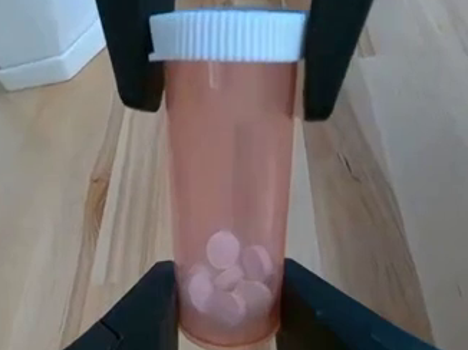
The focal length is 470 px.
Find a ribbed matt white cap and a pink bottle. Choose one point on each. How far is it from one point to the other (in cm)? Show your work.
Ribbed matt white cap: at (197, 35), depth ≈ 7.4 cm
Pink bottle: at (226, 49), depth ≈ 7.4 cm
Gap across the image ≈ 0.5 cm
Depth gap = 7.4 − 7.4 = 0.0 cm
Distance = √(gap across the image² + depth gap²) = √(0.5² + 0.0²) = 0.5 cm
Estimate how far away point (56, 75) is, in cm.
41.2
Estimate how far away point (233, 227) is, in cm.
8.5
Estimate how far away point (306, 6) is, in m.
0.38
